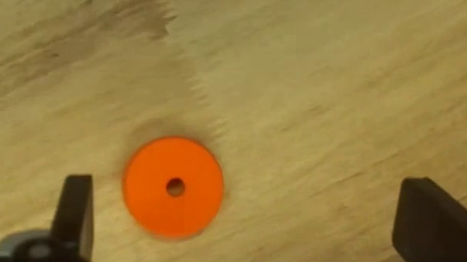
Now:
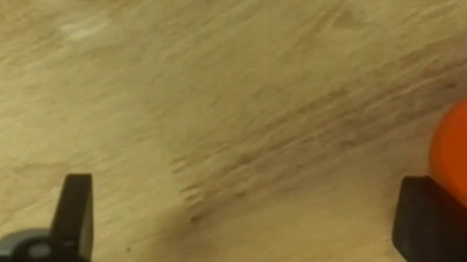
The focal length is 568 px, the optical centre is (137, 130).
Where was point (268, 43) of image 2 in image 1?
out of view
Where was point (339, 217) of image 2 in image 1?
out of view
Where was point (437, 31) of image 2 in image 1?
[45, 11]
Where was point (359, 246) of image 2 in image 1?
out of view
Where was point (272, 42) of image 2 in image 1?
out of view
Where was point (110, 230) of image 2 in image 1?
out of view
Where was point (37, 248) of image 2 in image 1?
on the gripper
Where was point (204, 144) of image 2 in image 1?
out of view
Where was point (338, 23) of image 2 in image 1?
out of view
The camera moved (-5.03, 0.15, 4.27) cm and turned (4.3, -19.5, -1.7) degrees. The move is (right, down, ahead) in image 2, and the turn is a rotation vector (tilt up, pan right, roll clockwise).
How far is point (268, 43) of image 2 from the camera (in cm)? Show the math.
In image 1: out of view, so can't triangulate
Depth ~ 18.4 cm
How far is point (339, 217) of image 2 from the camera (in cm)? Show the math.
In image 1: out of view, so can't triangulate
Depth ~ 17.2 cm
